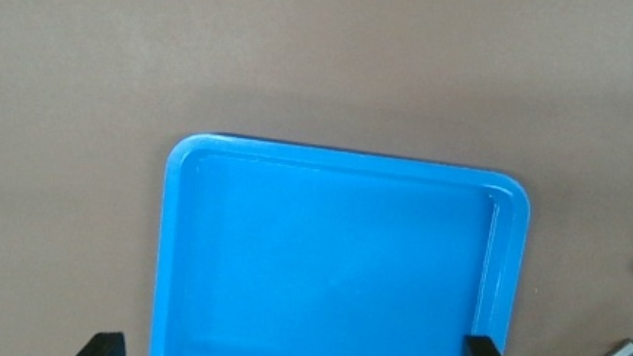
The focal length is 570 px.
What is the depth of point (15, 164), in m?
0.548
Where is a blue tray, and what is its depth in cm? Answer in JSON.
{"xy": [326, 277], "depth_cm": 55.7}
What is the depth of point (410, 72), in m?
0.529
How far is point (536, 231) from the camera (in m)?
0.548
